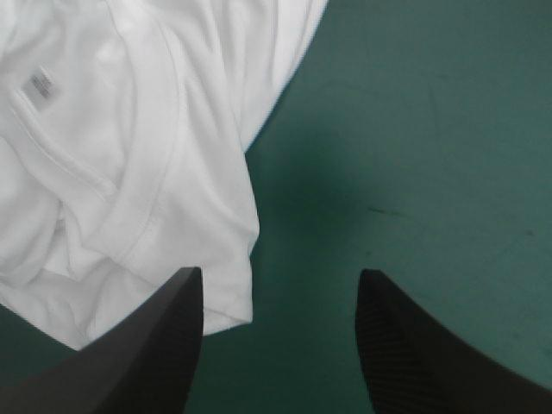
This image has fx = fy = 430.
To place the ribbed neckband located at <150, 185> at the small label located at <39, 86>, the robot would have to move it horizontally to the left in the image.
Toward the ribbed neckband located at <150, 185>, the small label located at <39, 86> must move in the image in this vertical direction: down.
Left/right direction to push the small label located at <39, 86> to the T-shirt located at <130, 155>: right.
